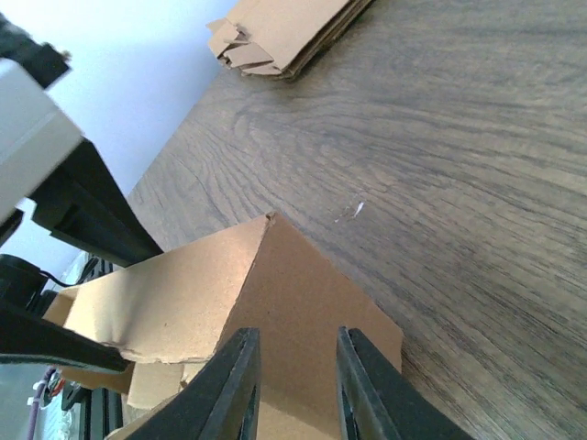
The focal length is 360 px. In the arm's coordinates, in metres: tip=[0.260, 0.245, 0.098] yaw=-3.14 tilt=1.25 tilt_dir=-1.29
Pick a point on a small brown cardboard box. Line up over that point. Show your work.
Small brown cardboard box: at (168, 309)
Spot straight below the gripper: (436, 411)
Offset right in the picture ~ -0.056 m
Offset up in the picture ~ 0.027 m
Picture right, in the arm's axes = (cos(yaw), sin(yaw)) = (cos(-3.14), sin(-3.14)) = (-1.000, -0.002)
Picture up, in the arm's axes = (-sin(yaw), cos(yaw)) = (0.002, -1.000)
Move = offset right * picture right + offset up * picture up = -0.056 * (-1.000, -0.002) + 0.027 * (0.002, -1.000) = (0.056, -0.027) m
Goal = tip + move = (0.260, 0.245) + (0.056, -0.027) = (0.316, 0.218) m
Distance to move = sqrt(0.056**2 + (-0.027)**2) = 0.062 m
Already lined up (within 0.02 m)? 0.062 >= 0.02, so no
